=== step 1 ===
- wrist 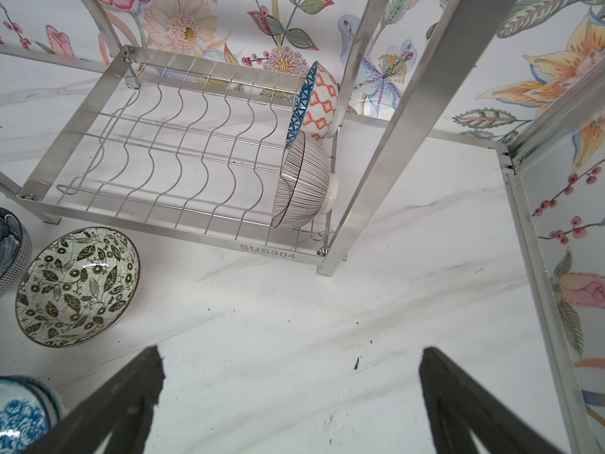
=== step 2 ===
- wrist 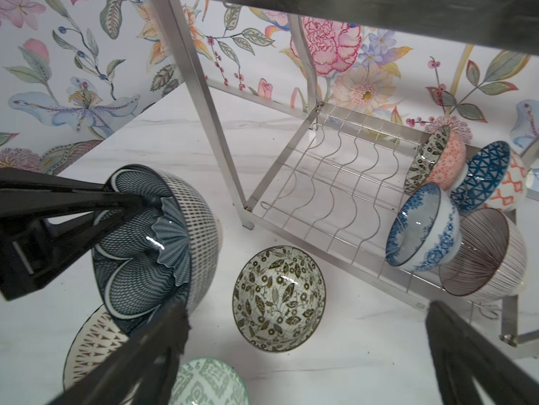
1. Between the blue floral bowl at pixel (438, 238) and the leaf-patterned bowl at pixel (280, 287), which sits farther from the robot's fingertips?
leaf-patterned bowl
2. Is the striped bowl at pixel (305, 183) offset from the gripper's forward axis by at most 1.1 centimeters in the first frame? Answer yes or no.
no
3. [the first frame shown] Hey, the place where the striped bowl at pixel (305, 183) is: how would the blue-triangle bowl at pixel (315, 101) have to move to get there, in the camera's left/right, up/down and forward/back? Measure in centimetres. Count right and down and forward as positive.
-1.7, 9.9, -5.6
